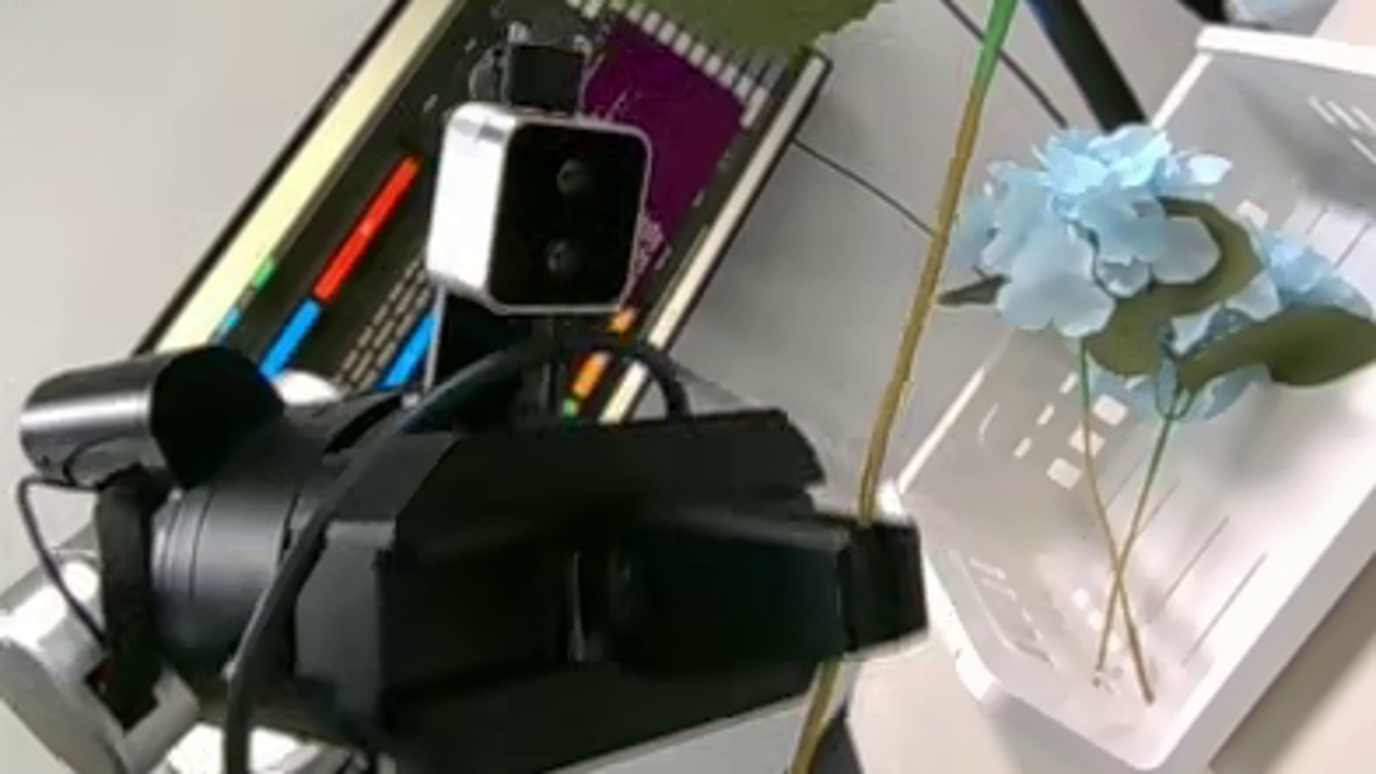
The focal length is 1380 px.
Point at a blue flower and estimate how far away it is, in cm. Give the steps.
Location: (1087, 225)
Endpoints: (997, 275), (1212, 157)
Size in pixels = sqrt((1212 - 997)^2 + (275 - 157)^2) = 245 px
Physical size: about 13.5 cm
Distance = focal length * physical size / size in pixels = 1380 * 13.5 / 245 = 76.0 cm
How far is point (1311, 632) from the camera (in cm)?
63.2
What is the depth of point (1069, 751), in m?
0.664
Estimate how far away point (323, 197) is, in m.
2.276
